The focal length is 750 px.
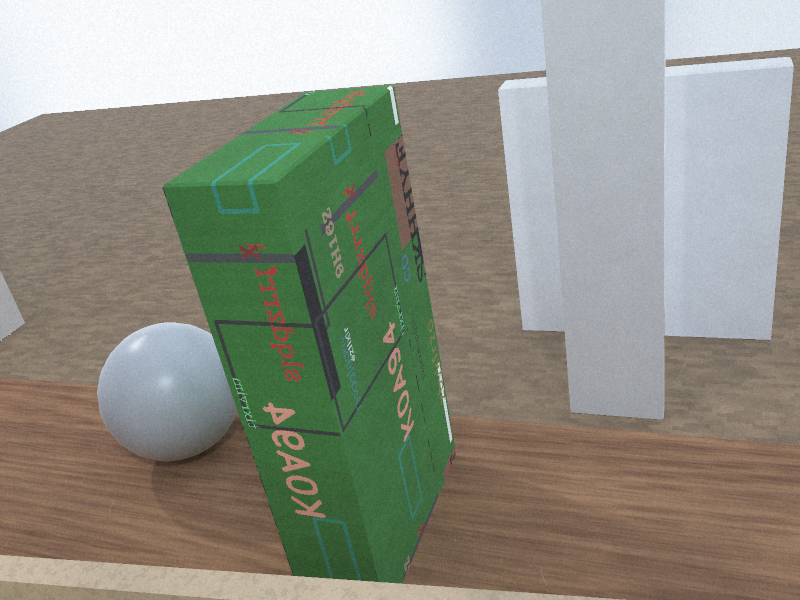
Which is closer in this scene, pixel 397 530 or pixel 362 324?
pixel 362 324

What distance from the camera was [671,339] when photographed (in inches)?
73.30

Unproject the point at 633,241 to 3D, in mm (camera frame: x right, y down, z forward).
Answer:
(442, -111, 1424)

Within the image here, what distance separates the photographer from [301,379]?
22.4cm

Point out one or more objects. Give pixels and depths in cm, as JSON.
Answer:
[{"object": "ball", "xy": [166, 392], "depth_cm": 33.4}]

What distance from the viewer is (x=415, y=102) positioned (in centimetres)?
428.3

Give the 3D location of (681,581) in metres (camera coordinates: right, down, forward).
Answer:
(0.099, 0.099, 0.264)

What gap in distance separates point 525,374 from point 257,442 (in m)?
1.635

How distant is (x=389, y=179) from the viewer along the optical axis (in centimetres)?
26.0

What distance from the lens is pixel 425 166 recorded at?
10.810 ft

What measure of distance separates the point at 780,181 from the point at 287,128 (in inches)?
63.65

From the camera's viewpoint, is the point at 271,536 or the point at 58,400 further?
the point at 58,400

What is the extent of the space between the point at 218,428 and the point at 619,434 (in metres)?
0.184

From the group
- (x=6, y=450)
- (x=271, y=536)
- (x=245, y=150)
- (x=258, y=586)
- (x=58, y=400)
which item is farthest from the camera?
(x=58, y=400)

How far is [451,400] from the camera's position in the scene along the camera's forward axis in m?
1.794

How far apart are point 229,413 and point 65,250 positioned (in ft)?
10.090

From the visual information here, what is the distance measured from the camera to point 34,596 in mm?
215

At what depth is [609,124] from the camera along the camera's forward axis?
132.8cm
